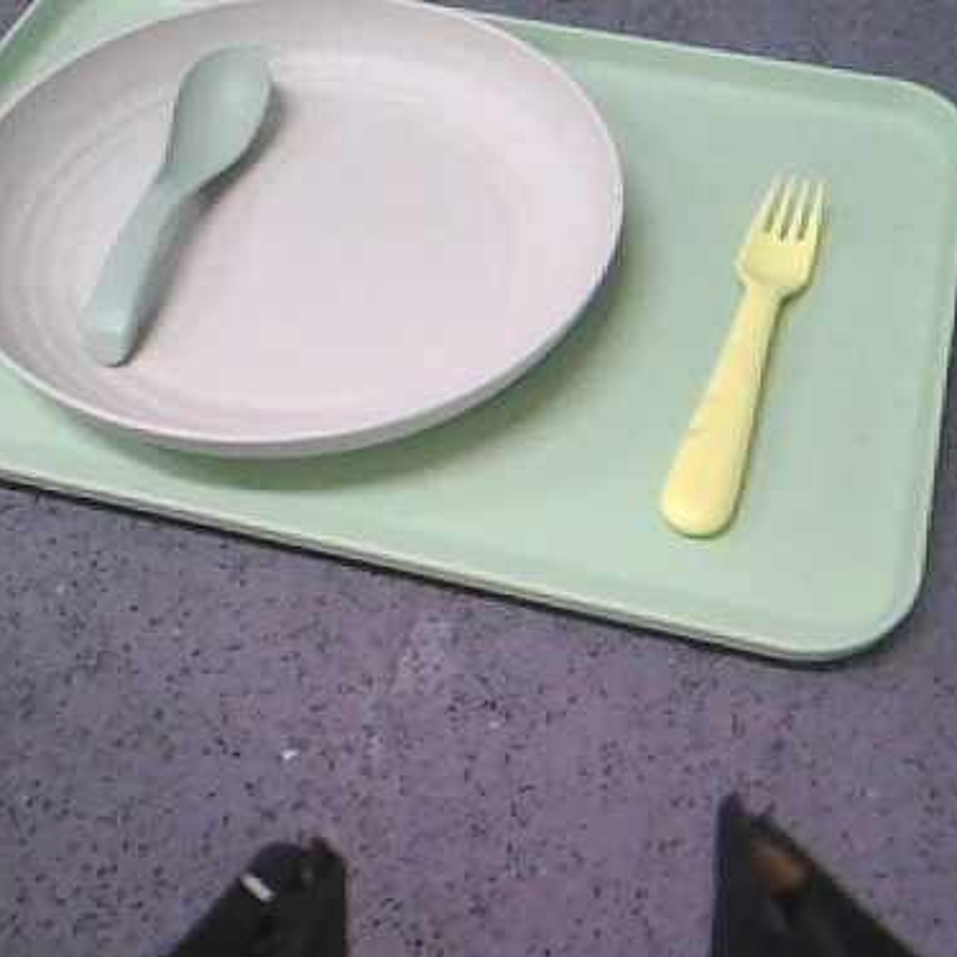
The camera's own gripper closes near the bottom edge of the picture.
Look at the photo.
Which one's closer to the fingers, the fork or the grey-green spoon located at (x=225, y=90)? The fork.
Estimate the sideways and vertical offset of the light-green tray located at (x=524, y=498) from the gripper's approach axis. 0.3 centimetres to the right, 4.0 centimetres down.
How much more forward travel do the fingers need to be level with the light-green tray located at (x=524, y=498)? Around 27.0 centimetres.
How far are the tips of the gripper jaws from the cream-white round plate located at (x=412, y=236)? Around 36.6 centimetres.
